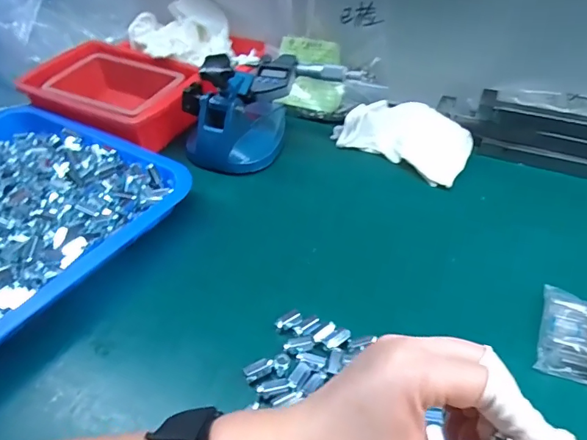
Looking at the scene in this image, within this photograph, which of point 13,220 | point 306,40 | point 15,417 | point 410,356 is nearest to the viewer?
point 410,356

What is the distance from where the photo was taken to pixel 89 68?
1.956 feet

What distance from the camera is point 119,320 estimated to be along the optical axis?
0.370 metres

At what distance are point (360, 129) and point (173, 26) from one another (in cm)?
33.1

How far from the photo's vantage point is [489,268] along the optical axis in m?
0.414

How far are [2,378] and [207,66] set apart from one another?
32.8cm

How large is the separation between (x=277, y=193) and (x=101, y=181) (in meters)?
0.180

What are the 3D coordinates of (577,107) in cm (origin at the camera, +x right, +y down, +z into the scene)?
(32.6, -13.0, 52.5)

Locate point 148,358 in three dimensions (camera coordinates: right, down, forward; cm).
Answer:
(-11.1, 10.6, 34.8)

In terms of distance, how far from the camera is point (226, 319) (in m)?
0.371

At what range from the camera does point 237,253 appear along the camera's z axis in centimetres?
42.7

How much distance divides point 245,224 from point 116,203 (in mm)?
128

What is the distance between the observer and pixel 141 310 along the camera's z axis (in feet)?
1.242

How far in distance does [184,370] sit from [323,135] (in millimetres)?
346

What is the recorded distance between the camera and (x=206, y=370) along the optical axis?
1.116ft

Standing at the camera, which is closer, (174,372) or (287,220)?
(174,372)

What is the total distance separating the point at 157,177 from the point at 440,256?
0.964 feet

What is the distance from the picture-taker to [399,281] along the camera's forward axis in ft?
1.356

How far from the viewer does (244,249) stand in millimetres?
429

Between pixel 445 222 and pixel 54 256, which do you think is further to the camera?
pixel 445 222

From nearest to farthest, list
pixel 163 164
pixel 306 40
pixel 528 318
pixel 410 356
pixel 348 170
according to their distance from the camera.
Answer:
1. pixel 410 356
2. pixel 528 318
3. pixel 163 164
4. pixel 348 170
5. pixel 306 40

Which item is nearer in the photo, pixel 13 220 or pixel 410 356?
pixel 410 356

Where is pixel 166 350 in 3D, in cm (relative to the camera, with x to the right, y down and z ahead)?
(-9.8, 10.1, 35.4)
